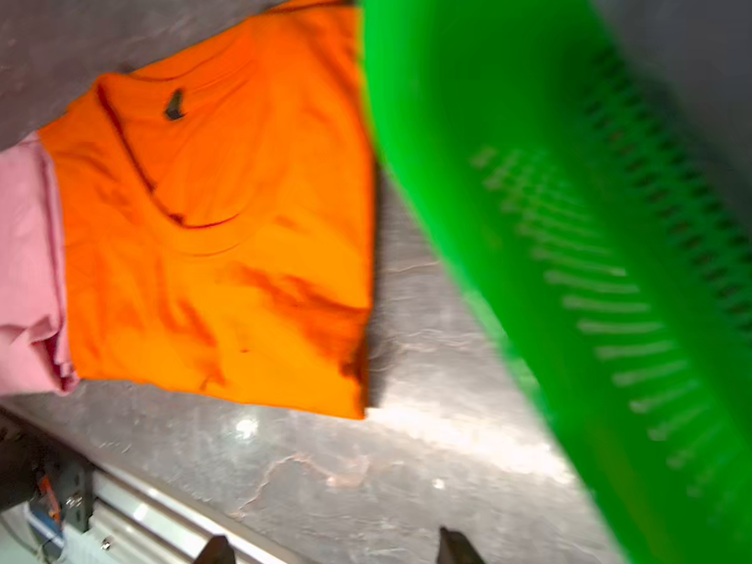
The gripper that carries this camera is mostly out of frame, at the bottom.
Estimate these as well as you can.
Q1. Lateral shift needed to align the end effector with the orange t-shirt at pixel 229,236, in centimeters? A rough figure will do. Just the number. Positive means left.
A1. +6

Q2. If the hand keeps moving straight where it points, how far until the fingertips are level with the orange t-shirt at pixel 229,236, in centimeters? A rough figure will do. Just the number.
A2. 19

